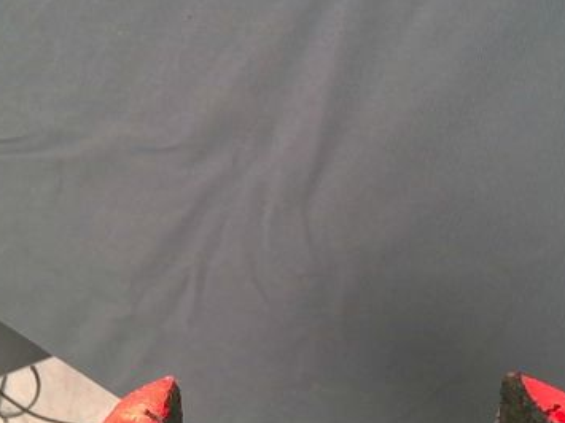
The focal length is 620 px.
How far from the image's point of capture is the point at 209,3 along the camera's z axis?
28.3 centimetres

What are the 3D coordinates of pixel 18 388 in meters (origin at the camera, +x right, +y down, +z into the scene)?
(-0.589, 0.395, 1.345)

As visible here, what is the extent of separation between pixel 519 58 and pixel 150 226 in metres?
0.195

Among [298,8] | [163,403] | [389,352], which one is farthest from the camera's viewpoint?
[389,352]

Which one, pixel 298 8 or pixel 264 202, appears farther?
pixel 264 202

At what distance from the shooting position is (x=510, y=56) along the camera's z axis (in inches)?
11.35

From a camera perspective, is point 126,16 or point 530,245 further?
point 530,245

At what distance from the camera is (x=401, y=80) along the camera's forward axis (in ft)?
0.957

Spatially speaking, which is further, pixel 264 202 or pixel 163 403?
pixel 264 202

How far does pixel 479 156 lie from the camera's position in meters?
0.301

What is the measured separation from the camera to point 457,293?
319 millimetres

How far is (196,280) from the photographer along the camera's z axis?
12.57 inches

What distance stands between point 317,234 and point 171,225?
7.4cm

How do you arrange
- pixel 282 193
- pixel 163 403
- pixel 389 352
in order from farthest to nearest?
pixel 389 352 > pixel 282 193 > pixel 163 403

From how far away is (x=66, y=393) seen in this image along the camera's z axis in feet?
4.413

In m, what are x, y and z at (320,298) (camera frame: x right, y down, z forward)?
(0.020, 0.046, 0.321)

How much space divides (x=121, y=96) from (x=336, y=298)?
14.7 cm

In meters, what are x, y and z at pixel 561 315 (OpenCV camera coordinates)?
(0.148, 0.055, 0.321)

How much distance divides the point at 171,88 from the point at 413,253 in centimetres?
14.5

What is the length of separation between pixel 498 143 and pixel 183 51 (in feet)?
0.513

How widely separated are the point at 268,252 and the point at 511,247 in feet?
0.409

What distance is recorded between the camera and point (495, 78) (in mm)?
291

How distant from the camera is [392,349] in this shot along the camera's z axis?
0.328 m
